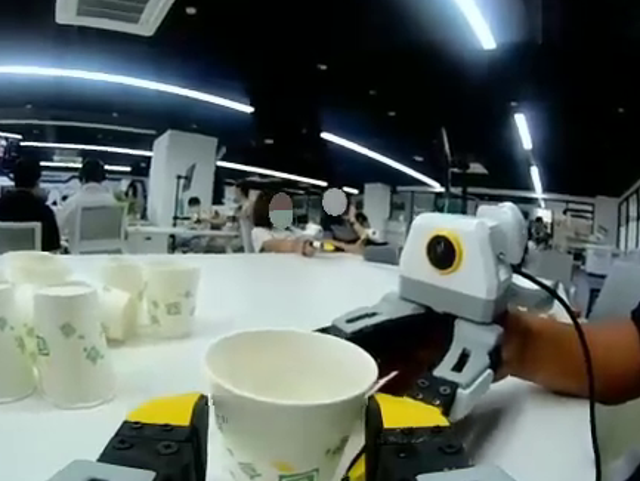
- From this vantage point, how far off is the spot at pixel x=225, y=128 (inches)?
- Somewhere near 186.4 inches.
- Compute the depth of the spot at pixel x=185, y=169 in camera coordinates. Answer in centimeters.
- It's 425.9 centimeters away.
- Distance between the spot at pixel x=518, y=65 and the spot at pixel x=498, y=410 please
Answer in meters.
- It's about 3.283 meters.
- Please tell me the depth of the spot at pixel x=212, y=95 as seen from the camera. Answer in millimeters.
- Somewhere near 3523 millimeters.
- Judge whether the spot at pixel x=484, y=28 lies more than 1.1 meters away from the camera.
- yes
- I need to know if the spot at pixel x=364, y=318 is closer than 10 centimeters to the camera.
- no
